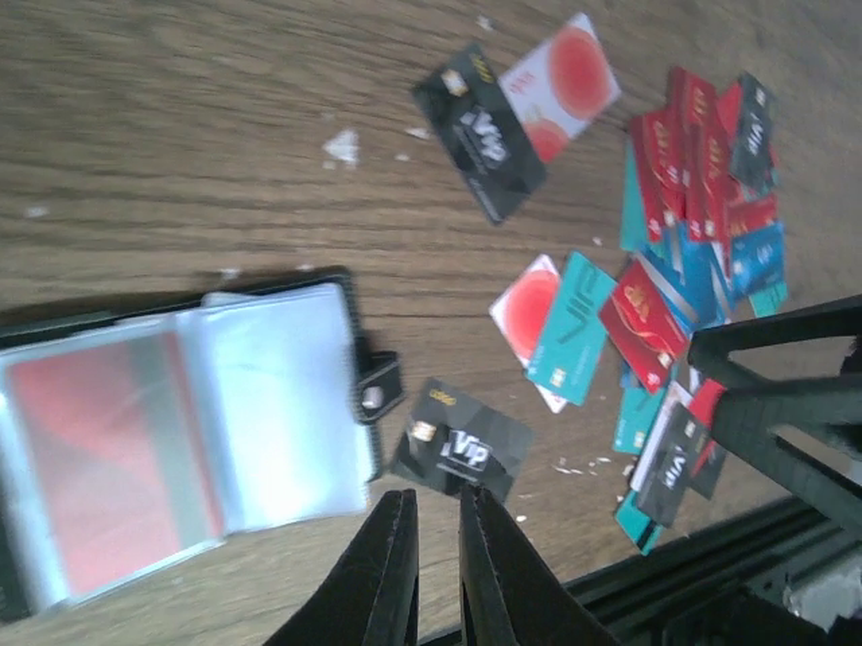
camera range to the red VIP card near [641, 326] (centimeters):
36
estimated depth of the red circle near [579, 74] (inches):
13
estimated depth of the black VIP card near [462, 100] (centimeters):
28
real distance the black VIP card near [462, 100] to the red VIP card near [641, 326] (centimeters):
20
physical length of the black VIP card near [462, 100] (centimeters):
8
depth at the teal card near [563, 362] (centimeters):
33
